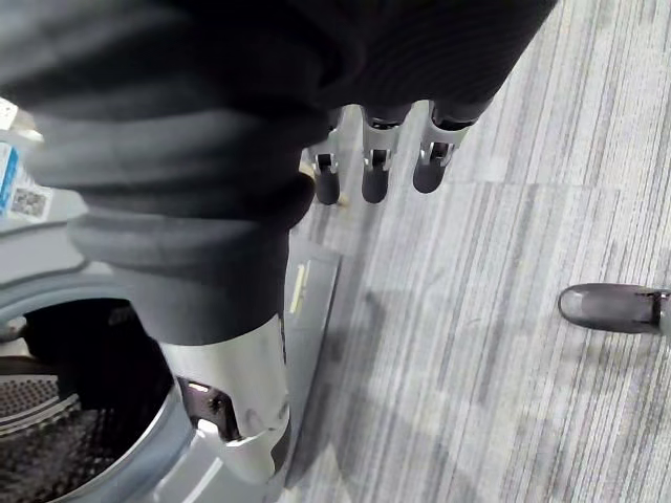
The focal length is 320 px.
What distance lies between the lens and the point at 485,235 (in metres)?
0.567

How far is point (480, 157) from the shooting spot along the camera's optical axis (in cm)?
59.1

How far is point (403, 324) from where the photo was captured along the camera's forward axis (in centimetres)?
61.7

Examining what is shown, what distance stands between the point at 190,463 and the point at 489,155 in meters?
0.711

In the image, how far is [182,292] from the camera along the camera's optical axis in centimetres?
6.0

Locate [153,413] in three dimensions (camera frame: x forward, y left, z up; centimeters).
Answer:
(44.6, 25.0, -21.2)

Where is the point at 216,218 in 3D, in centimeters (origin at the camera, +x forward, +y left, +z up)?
(5.5, 2.0, 0.8)

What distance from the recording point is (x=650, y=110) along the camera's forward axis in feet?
1.554

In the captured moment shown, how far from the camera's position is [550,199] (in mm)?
525

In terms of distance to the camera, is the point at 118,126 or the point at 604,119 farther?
the point at 604,119

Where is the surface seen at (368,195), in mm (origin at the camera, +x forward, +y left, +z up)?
(177, -22, 38)

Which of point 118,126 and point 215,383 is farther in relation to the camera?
point 215,383

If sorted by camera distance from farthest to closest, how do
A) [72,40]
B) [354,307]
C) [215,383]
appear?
[354,307], [215,383], [72,40]

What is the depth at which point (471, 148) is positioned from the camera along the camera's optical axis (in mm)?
603

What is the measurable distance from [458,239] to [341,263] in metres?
0.248

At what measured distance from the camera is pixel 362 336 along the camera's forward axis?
2.150 ft

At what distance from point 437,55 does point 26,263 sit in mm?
362

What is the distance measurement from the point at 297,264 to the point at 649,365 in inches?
21.67

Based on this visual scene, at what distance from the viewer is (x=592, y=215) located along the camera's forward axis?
494 millimetres

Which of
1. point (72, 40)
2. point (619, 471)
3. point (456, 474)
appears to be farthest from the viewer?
point (456, 474)

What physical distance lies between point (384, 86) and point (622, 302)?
552 millimetres

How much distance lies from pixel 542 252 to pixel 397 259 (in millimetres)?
244

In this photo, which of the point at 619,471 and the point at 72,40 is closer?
the point at 72,40
